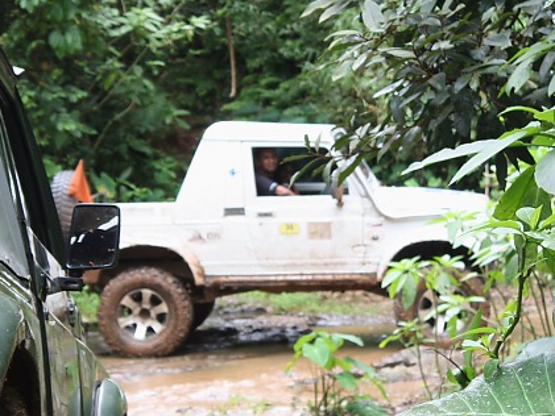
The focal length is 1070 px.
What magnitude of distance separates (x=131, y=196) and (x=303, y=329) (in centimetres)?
513

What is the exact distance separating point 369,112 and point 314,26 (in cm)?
1458

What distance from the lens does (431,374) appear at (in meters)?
9.22

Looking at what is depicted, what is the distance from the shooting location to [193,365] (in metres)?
11.0

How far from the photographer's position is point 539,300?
6.27 m

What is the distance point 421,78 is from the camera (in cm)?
329

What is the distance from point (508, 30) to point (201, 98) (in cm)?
1663

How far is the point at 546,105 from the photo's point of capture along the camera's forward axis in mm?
3184

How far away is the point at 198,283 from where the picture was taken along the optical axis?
36.2 feet

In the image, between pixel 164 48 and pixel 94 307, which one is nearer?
pixel 94 307

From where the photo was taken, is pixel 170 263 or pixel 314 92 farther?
pixel 314 92

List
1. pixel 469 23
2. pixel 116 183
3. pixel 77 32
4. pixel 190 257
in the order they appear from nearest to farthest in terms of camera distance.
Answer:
pixel 469 23, pixel 190 257, pixel 77 32, pixel 116 183

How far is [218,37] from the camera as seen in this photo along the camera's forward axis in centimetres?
1917

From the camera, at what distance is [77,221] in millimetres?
3600

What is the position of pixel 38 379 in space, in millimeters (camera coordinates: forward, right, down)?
(2648, -590, 425)

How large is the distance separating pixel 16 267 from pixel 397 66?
1.31 m

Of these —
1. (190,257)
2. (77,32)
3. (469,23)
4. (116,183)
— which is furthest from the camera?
(116,183)

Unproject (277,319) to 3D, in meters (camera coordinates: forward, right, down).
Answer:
(14.19, 0.00, 1.48)

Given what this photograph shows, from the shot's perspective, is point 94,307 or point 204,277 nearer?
point 204,277

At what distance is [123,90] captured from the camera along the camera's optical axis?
16.7m

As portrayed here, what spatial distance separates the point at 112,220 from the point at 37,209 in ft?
1.08

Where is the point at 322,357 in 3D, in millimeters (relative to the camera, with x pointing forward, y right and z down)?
(7263, 304, 1016)

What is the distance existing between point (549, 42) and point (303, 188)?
28.3ft
